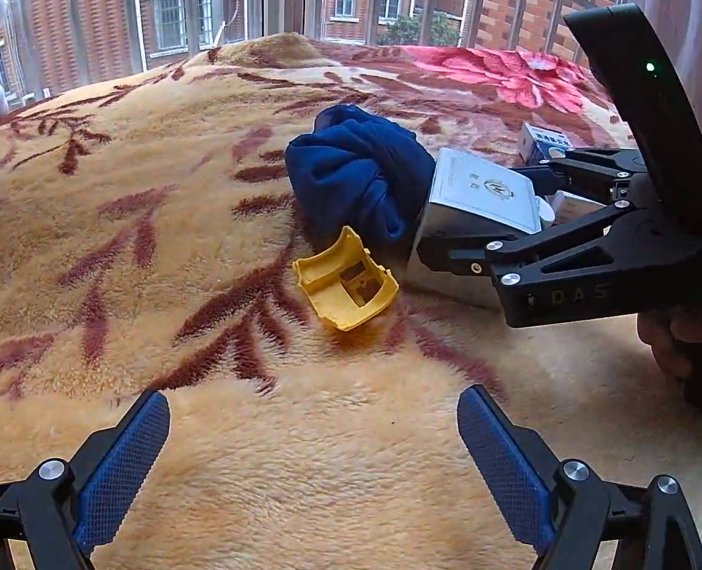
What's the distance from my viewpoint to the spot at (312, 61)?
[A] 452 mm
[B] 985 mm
A
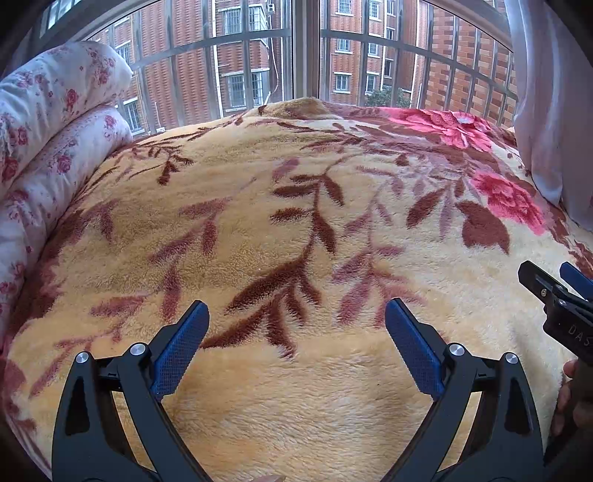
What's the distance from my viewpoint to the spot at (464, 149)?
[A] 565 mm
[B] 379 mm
B
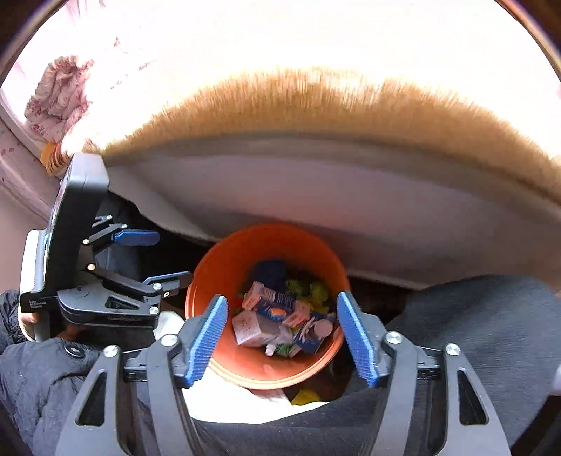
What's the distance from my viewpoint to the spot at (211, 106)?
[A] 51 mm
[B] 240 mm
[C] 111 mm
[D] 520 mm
C
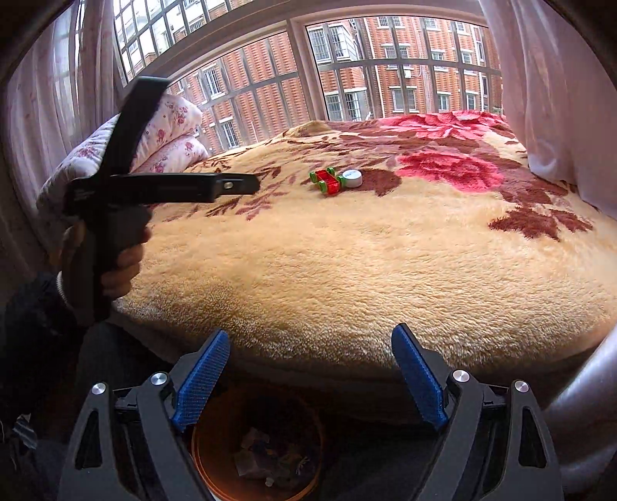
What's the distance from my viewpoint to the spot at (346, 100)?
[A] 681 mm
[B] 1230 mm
A
